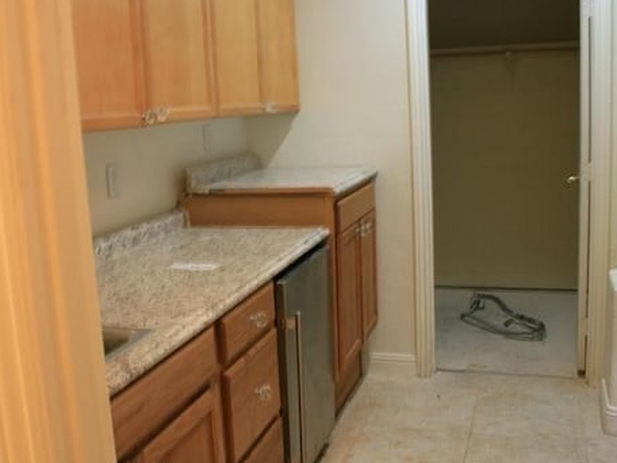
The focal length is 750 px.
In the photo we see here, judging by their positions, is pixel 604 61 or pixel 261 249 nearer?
pixel 261 249

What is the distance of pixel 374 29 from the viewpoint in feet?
11.4

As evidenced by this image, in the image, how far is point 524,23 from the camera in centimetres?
467

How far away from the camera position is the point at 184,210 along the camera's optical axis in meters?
3.01

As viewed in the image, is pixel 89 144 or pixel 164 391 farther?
pixel 89 144

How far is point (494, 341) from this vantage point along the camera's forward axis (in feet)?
13.5

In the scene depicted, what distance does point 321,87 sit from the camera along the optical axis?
3608mm

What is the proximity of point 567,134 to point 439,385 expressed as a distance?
2098 millimetres

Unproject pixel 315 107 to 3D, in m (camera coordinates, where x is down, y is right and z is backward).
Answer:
(-0.60, 0.04, -3.63)

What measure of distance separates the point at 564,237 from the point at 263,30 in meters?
2.77

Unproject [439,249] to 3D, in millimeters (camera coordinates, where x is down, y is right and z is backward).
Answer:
(125, 895, -5164)

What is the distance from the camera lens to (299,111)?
12.0ft

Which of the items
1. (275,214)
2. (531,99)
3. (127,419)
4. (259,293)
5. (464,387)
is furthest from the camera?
(531,99)

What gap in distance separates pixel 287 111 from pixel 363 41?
48cm

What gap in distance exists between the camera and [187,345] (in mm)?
1731

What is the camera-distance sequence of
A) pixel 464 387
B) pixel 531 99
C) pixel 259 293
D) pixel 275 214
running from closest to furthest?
pixel 259 293, pixel 275 214, pixel 464 387, pixel 531 99

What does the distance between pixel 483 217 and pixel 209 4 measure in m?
3.03

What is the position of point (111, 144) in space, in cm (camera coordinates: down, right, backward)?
(-30, -68, -253)

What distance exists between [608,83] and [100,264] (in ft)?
7.42

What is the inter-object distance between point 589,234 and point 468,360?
895 millimetres

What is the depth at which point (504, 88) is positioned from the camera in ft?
16.0

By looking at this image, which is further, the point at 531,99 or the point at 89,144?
the point at 531,99

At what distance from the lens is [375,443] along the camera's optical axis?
3.03 m
